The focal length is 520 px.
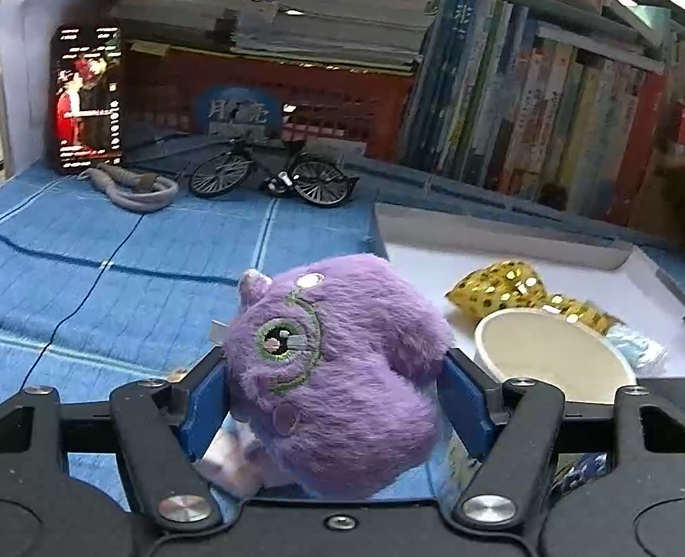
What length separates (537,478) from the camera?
0.226ft

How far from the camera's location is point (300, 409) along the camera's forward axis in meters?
0.129

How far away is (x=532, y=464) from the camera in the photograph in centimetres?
7.2

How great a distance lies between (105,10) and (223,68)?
168 mm

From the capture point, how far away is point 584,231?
0.625m

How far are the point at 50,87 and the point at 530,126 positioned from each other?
0.594 metres

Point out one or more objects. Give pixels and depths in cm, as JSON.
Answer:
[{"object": "blue cloth", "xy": [31, 281], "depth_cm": 31.7}, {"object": "fluffy purple plush toy", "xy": [337, 365], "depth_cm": 13.4}]

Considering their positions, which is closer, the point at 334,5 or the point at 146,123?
the point at 334,5

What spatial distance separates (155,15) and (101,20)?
0.222ft

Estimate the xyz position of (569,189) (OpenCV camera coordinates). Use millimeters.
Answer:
(331, -124, 697)

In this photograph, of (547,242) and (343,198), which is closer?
(547,242)

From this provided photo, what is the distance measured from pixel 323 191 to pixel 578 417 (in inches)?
18.82

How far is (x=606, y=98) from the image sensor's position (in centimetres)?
62.5

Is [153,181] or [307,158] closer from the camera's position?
[153,181]

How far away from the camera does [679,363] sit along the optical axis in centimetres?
37.0

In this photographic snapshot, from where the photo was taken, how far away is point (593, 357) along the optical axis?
229 millimetres

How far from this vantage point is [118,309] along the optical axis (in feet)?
1.049

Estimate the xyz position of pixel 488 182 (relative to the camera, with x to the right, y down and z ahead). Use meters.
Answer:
(0.198, -0.128, 0.675)
